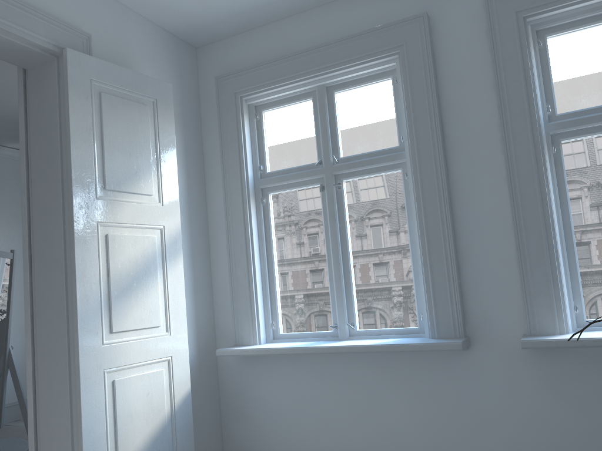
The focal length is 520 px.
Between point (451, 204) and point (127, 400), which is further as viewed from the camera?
point (451, 204)

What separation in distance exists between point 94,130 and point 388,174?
1.63 meters

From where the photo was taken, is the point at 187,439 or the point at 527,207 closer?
the point at 527,207

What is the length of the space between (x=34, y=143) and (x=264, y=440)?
216 cm

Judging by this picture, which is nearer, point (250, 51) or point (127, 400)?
point (127, 400)

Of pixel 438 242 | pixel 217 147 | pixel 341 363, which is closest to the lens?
pixel 438 242

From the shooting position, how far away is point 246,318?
10.8 ft

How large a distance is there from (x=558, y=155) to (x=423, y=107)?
733mm

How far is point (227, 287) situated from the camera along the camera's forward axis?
3433 millimetres

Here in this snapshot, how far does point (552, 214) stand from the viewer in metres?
2.56

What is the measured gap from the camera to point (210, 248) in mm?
3509

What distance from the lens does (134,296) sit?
2.69 meters

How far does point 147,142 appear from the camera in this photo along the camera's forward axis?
289cm

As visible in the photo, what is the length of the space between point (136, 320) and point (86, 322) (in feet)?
0.93

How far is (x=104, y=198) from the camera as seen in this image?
2.63 metres

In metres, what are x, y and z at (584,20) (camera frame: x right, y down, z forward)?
(1.43, -1.09, 2.63)

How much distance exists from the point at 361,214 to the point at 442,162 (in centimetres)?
58

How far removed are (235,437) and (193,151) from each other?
74.3 inches

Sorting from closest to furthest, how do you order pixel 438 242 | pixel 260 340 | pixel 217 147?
pixel 438 242
pixel 260 340
pixel 217 147

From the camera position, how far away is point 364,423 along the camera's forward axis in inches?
117

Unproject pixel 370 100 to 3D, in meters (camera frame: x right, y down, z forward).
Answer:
(0.42, -0.81, 3.15)

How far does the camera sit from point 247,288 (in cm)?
329

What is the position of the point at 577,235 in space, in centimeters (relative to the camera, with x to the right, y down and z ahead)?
(139, 0, 262)
